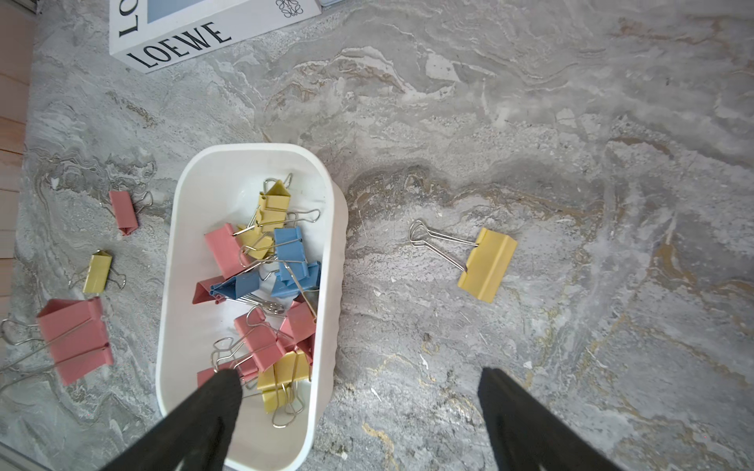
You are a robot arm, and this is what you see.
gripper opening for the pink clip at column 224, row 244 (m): 0.030
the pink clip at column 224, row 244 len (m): 0.048
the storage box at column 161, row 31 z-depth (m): 0.303
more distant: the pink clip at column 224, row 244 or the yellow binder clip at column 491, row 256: pink clip
